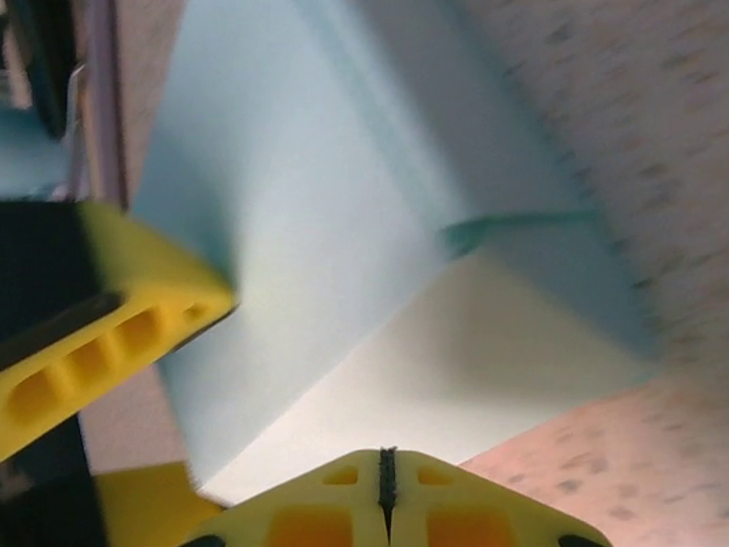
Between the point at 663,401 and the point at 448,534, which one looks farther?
the point at 663,401

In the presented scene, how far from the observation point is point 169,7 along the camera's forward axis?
25.0cm

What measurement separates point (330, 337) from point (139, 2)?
0.255 meters

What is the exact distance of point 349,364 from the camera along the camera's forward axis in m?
0.105

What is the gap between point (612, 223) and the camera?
0.100 m

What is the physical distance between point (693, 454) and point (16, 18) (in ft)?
1.625

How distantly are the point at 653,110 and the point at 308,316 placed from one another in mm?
76

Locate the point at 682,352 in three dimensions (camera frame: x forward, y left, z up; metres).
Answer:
(0.092, -0.057, -0.014)

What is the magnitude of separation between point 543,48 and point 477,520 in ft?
0.292

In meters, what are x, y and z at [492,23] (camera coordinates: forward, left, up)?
(0.115, -0.028, 0.054)

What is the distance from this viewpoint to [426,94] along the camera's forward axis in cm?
8.8

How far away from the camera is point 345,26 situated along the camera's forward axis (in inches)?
3.51

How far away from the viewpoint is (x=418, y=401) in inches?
4.23

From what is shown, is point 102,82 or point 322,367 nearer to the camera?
point 322,367

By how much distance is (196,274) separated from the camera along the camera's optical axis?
0.420 ft

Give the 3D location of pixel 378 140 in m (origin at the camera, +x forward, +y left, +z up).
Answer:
(0.087, -0.002, 0.022)

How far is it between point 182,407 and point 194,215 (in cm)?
7.0

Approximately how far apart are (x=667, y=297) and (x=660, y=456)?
0.101ft

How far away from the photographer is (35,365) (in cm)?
9.9

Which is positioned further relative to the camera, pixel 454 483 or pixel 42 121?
pixel 42 121

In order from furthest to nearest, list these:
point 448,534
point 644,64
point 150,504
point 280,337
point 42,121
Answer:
point 42,121 > point 150,504 > point 280,337 > point 644,64 > point 448,534

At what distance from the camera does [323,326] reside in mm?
108

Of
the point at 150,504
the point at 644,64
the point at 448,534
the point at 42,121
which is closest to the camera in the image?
the point at 448,534
